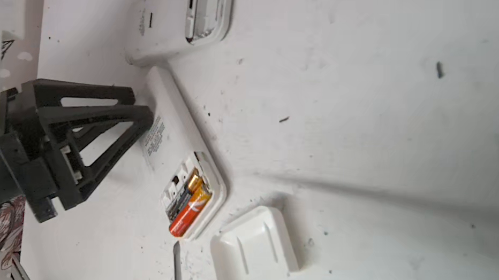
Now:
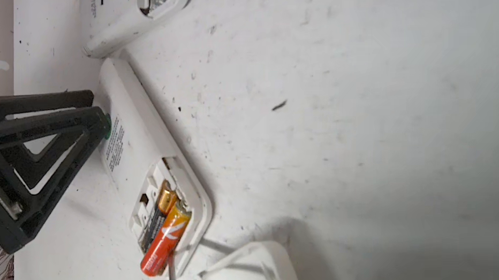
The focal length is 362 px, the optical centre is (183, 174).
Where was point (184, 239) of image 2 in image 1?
[203, 212]
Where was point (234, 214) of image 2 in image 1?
[245, 191]
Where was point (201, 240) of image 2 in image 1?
[217, 212]
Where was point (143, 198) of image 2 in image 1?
[175, 179]
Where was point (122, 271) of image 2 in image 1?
[145, 237]
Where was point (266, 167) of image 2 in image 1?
[272, 159]
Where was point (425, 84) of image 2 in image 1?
[370, 115]
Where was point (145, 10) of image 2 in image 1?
[189, 39]
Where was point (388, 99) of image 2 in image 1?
[350, 122]
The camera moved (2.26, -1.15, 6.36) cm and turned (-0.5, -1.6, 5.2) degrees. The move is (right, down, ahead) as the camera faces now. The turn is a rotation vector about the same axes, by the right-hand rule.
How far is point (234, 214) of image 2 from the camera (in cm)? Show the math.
Same point in image 1: (245, 191)
Lens distortion: small
Corrected for the turn = (245, 191) rotated by (0.5, 1.6, -5.2) degrees = (257, 182)
Shift in y = 182 − 214 = -32 px
Pixels from centre = 182 − 174 = 8 px
Depth = (focal length × move down − pixels from centre × move ahead) ÷ shift = (362 × (-1.15) − 8 × 6.36) ÷ (-32) = (-416.3 − 50.88) ÷ (-32) = -467.18 ÷ (-32) = 14.6 cm
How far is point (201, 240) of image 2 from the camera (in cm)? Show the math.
Same point in image 1: (217, 212)
Lens distortion: small
Corrected for the turn = (217, 212) rotated by (0.5, 1.6, -5.2) degrees = (230, 205)
Shift in y = 205 − 240 = -35 px
Pixels from centre = 205 − 174 = 31 px
Depth = (focal length × move down − pixels from centre × move ahead) ÷ shift = (362 × (-1.15) − 31 × 6.36) ÷ (-35) = (-416.3 − 197.16) ÷ (-35) = -613.46 ÷ (-35) = 17.5 cm
